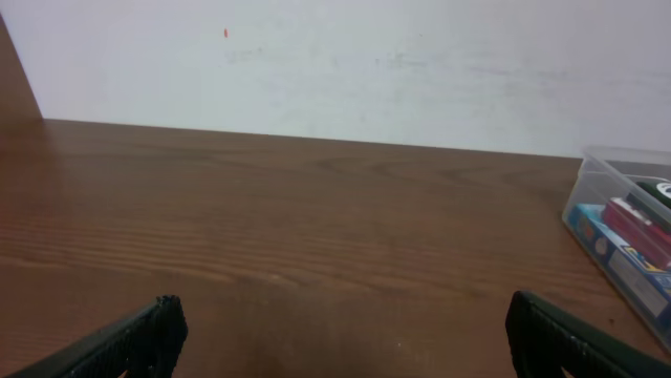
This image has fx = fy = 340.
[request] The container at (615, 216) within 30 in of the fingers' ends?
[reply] Yes.
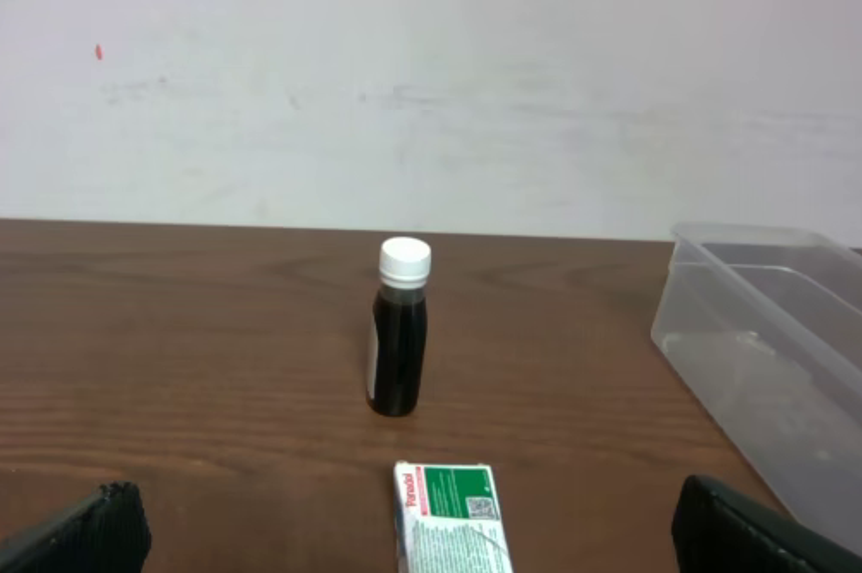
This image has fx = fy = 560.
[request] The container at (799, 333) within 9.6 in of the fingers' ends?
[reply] No.
